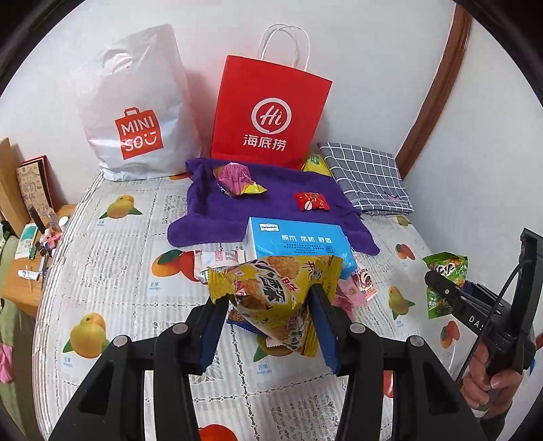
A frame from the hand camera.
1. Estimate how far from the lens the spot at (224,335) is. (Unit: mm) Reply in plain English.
The estimated depth of the spot at (224,335) from the camera is 224 millimetres.
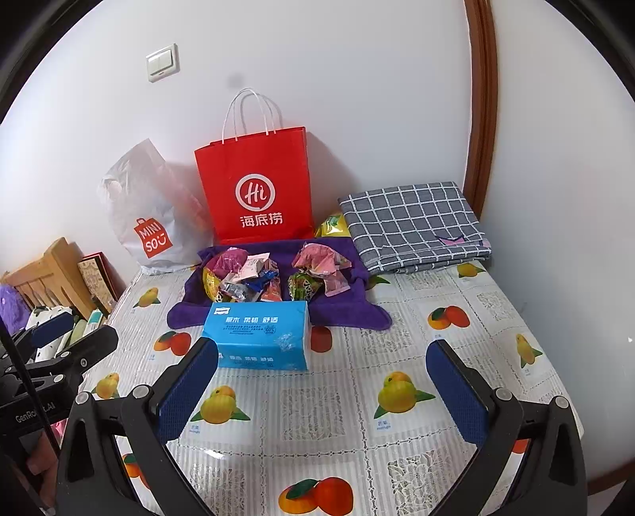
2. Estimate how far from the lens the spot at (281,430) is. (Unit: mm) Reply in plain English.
The estimated depth of the spot at (281,430) from the camera is 250 millimetres.
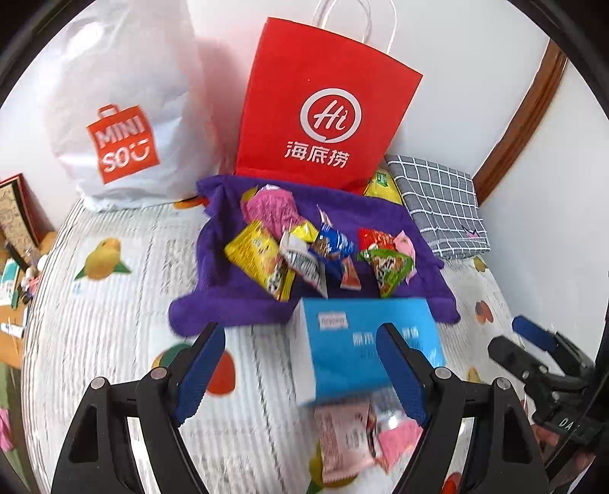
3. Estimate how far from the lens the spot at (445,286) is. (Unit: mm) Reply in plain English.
The estimated depth of the spot at (445,286) from the camera is 301 millimetres.
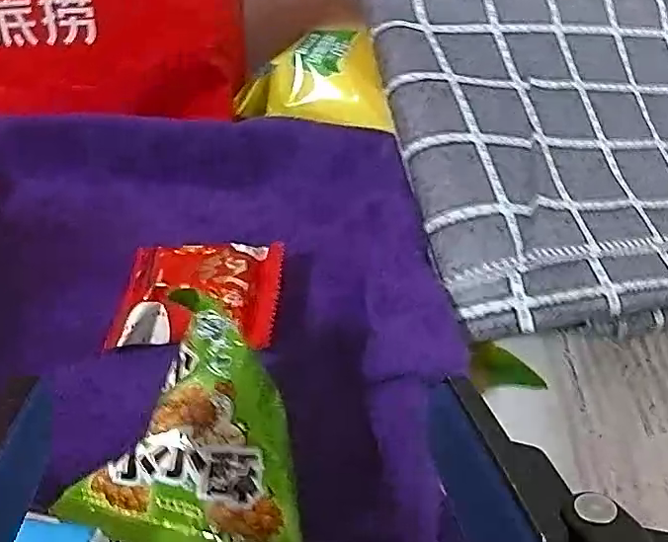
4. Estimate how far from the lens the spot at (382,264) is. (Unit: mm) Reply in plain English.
The estimated depth of the spot at (382,264) from the camera is 248 millimetres.
